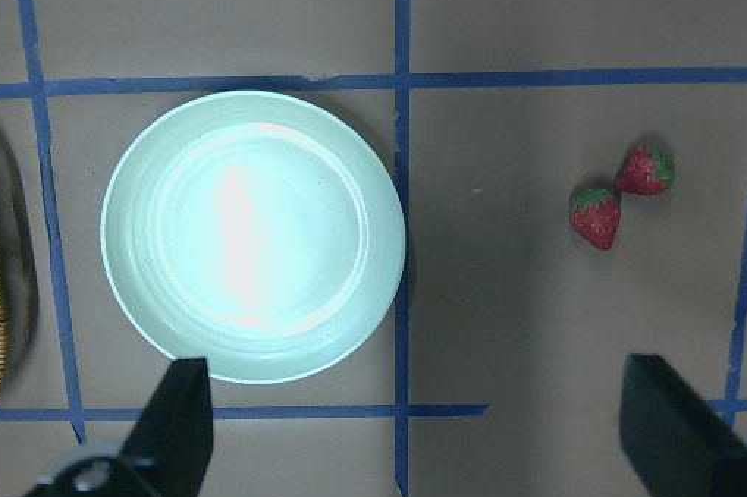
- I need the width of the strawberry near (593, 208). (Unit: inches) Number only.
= 1.2
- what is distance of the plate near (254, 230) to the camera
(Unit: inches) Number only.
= 18.3
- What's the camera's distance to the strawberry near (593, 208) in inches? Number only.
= 17.3
